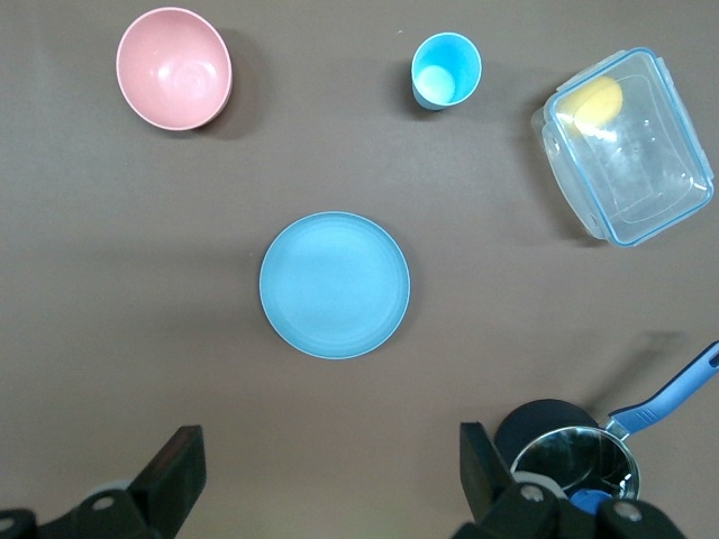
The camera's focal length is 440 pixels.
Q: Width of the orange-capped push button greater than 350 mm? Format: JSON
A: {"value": null}
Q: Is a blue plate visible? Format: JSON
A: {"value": true}
